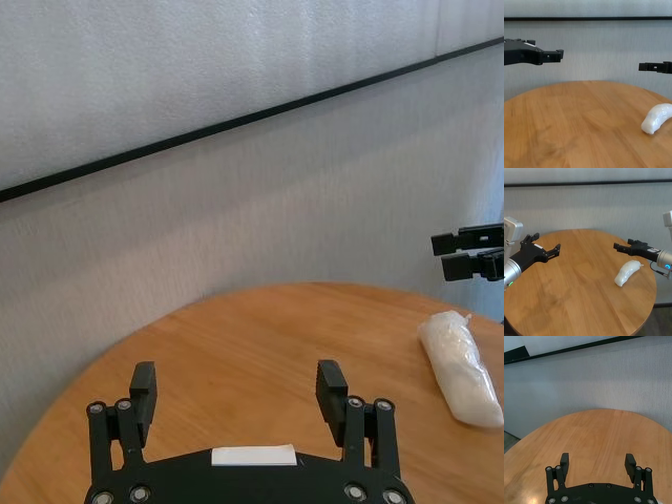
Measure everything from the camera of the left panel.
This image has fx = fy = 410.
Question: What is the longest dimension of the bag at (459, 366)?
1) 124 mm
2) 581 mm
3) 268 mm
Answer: 1)

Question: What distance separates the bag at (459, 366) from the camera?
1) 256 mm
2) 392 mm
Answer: 2)

